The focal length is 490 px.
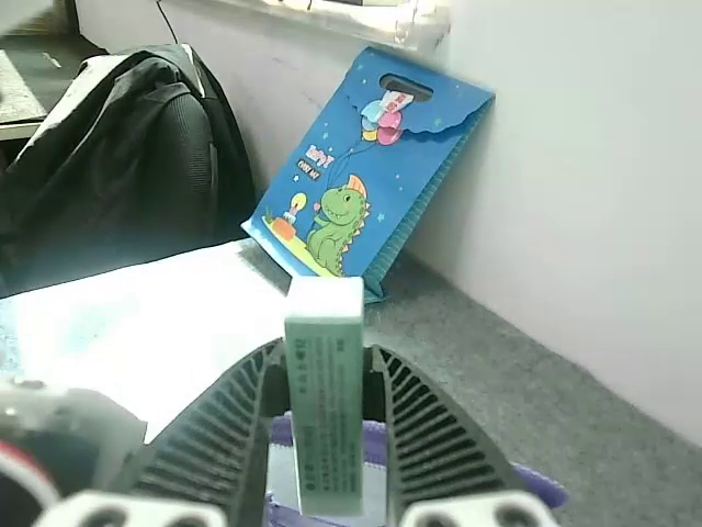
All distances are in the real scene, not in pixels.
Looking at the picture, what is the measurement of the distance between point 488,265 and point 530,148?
0.429ft

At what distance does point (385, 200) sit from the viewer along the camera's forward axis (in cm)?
50.4

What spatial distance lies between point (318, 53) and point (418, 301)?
0.363 meters

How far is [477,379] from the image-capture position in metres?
0.444

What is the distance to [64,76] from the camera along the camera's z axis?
1.211 m

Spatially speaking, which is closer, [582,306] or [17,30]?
[582,306]

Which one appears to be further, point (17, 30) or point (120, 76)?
point (17, 30)

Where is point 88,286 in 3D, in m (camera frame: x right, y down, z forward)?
(-0.283, 0.023, 0.515)

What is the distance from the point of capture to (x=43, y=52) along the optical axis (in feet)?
4.665

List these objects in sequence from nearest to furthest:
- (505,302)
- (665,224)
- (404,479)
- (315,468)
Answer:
(404,479)
(315,468)
(665,224)
(505,302)

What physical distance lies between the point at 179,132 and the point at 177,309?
33.9 cm

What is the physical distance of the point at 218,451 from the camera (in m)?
0.088

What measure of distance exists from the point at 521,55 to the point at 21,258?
81.1 centimetres

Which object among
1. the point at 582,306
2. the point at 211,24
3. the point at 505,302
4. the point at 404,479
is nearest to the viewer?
the point at 404,479

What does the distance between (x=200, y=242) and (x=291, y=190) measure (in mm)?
232

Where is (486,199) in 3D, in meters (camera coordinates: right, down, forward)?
(0.129, -0.067, 0.512)

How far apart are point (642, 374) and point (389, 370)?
0.394 metres

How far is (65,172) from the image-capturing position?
75.0 centimetres

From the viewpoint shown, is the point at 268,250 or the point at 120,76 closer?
the point at 268,250

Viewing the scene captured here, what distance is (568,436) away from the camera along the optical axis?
1.306 feet

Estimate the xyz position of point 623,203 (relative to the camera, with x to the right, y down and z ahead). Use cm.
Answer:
(21.4, -4.9, 40.6)

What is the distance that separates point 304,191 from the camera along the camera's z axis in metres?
0.571

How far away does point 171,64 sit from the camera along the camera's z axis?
0.749 m
